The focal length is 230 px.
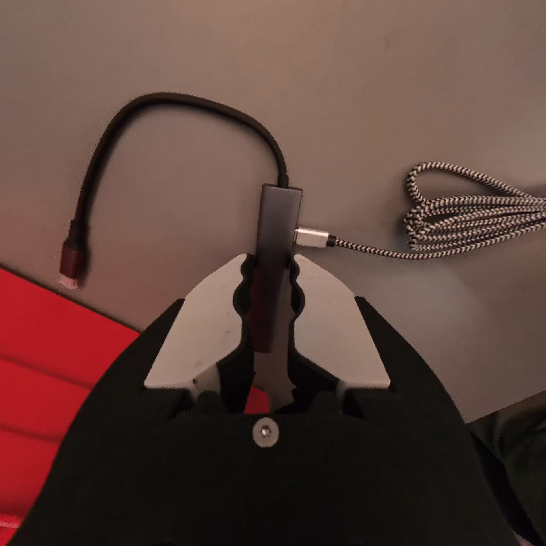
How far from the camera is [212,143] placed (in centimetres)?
11.3

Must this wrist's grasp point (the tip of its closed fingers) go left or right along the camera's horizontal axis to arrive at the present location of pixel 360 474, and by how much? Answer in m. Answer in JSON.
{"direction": "right", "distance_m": 0.017}

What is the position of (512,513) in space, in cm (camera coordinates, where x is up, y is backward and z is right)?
(-32.8, -31.2, 32.6)

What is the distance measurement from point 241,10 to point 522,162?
6.07 inches

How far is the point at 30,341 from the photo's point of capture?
0.392 feet

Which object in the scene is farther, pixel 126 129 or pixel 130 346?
pixel 126 129

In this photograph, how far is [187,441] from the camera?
0.049 m

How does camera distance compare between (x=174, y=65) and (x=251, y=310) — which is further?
(x=251, y=310)

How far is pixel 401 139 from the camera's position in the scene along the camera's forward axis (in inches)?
4.51

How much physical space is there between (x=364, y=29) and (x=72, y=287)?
0.689 ft

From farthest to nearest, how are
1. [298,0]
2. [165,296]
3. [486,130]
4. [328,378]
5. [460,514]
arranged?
[165,296] > [486,130] > [298,0] > [328,378] > [460,514]

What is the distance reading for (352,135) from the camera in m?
0.113

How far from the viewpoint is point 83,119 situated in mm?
107

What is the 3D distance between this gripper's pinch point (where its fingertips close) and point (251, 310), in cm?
4.0

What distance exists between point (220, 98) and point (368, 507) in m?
0.142

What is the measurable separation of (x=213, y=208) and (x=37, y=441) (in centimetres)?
12.8

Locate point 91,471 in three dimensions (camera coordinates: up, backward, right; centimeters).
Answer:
(-4.1, -4.7, -3.7)

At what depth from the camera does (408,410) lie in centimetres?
5.7

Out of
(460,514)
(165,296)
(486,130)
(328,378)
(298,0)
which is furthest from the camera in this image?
(165,296)

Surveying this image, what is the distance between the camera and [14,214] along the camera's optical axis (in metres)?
0.127

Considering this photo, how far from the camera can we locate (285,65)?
0.099 meters

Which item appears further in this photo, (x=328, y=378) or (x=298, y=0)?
(x=298, y=0)

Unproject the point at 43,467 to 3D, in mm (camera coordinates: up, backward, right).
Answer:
(-77, -90, -91)

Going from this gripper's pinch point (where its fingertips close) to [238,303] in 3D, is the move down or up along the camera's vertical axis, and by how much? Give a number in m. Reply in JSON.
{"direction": "down", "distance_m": 0.022}

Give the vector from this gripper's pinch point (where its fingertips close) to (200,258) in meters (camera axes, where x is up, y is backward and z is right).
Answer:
(0.000, -0.001, -0.045)

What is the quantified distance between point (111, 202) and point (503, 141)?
208 millimetres

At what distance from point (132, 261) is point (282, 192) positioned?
0.337 feet
